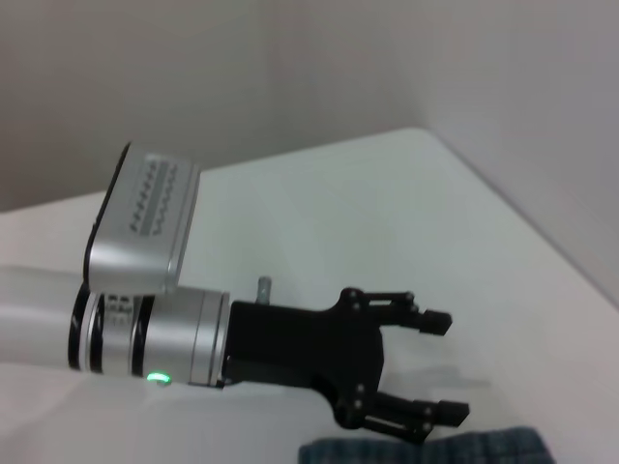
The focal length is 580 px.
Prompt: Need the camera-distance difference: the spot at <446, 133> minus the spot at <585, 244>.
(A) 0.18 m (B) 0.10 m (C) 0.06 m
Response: A

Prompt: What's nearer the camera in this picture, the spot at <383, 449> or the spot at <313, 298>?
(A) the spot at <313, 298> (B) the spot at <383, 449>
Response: B

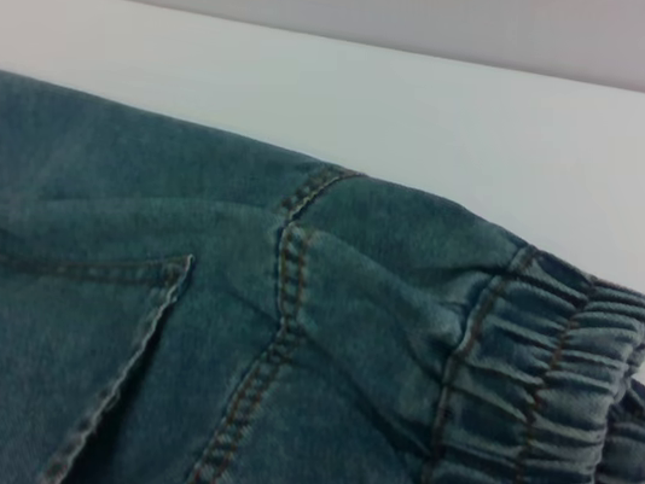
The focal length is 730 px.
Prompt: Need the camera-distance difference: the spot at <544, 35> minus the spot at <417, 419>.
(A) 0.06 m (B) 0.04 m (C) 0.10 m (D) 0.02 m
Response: C

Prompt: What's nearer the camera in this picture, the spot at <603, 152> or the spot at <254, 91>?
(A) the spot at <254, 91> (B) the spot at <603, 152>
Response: B

